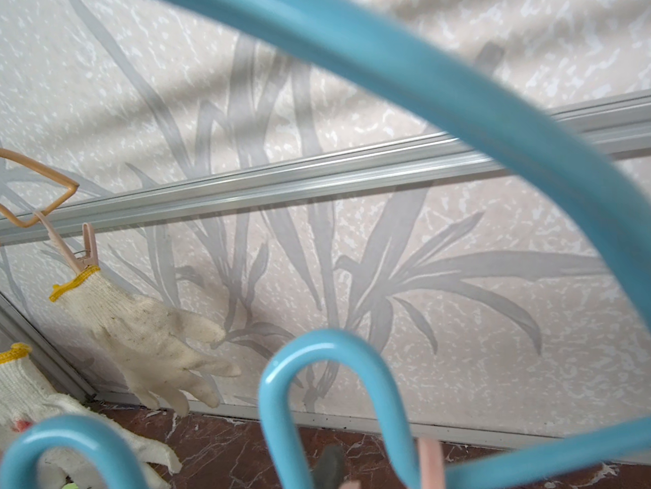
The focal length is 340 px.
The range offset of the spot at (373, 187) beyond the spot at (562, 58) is 8.5 centimetres.
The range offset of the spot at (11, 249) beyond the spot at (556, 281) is 34.9 centimetres.
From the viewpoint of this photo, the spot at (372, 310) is 43.7 centimetres away.
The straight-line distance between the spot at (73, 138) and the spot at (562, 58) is 53.3 centimetres.
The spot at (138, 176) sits 47.2 centimetres from the camera.
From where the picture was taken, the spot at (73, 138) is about 47.8 centimetres away.
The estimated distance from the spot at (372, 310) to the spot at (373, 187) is 17.4 centimetres.
